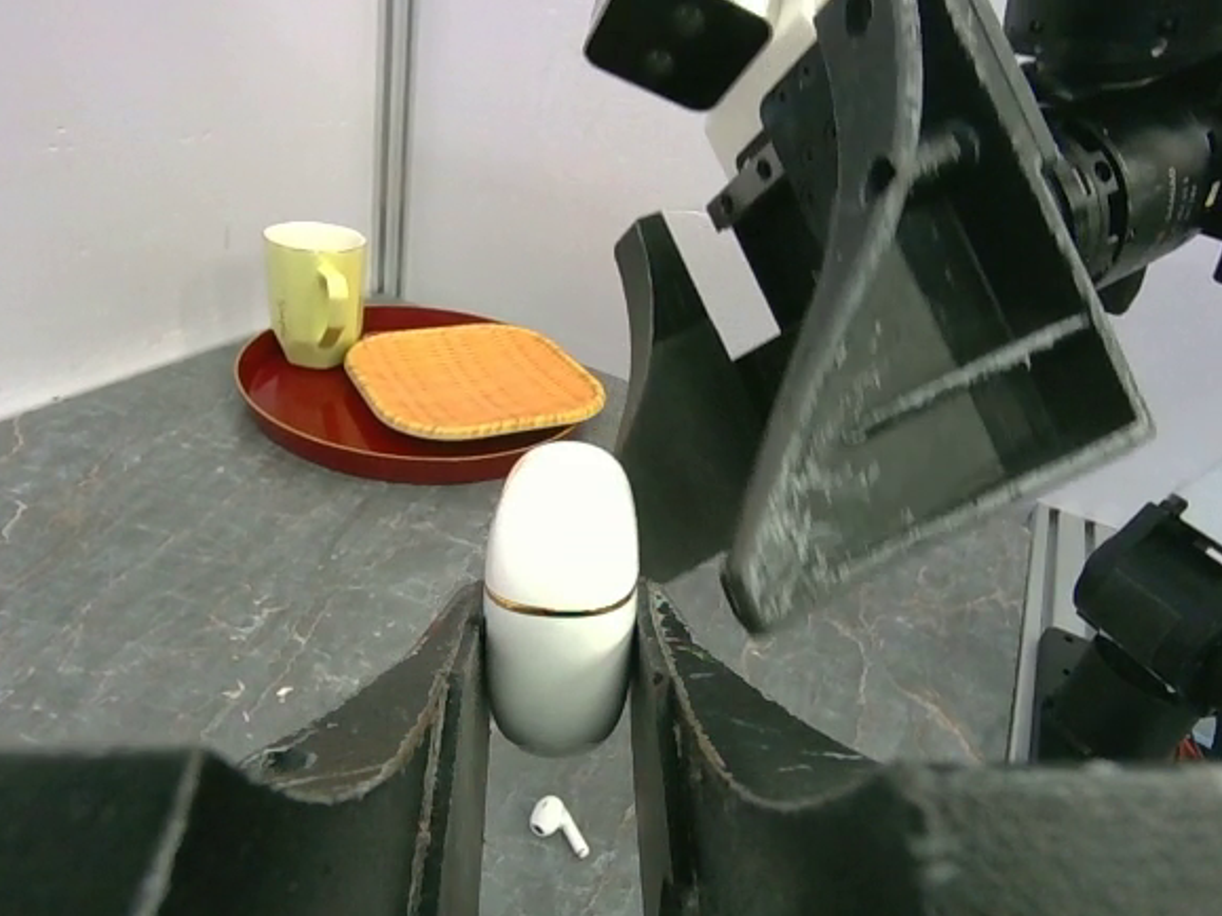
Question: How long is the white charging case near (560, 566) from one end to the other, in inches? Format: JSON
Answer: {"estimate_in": 1.8}

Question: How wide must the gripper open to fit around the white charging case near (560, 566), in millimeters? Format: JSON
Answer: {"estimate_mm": 21}

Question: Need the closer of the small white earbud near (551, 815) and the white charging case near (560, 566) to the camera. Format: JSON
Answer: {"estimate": "white charging case"}

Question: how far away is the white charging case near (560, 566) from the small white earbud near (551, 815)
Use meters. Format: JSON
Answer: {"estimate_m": 0.305}

